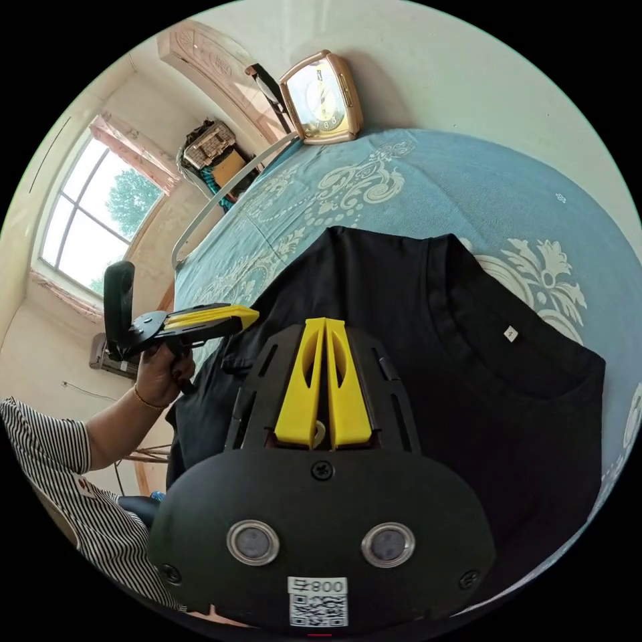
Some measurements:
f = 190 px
**Question:** Tell me how far into the scene point <424, 333> sits, measured from the camera.
1. 224 millimeters
2. 451 millimeters
3. 158 millimeters
4. 318 millimeters
**Answer:** 3.

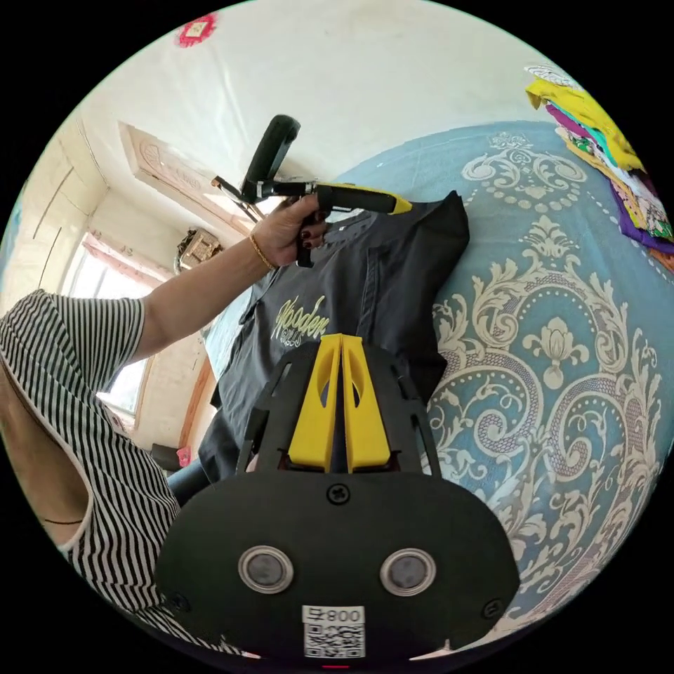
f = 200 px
**Question:** Tell me how far into the scene point <365, 170> sits, measured from the camera.
1. 4650 millimeters
2. 517 millimeters
3. 1075 millimeters
4. 2235 millimeters
**Answer:** 2.

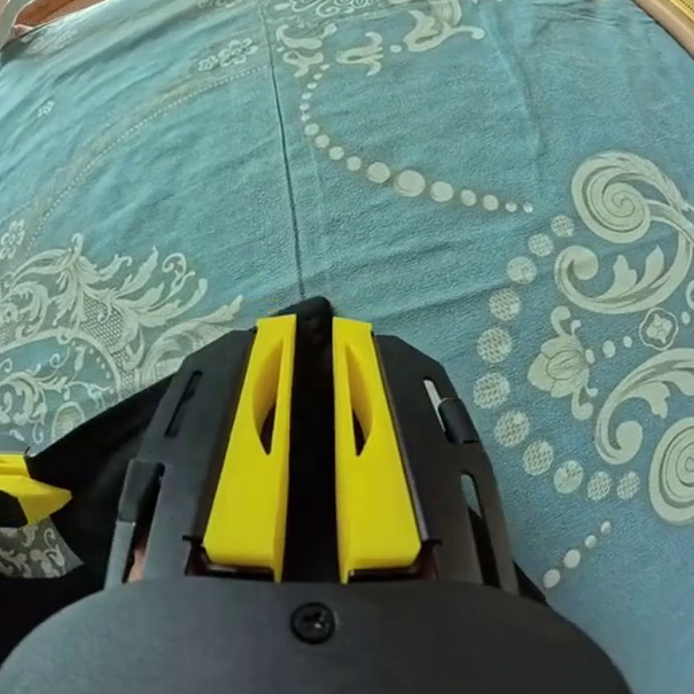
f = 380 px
**Question:** Tell me how far into the scene point <374, 4> sits, measured from the camera.
1. 123 millimeters
2. 269 millimeters
**Answer:** 2.

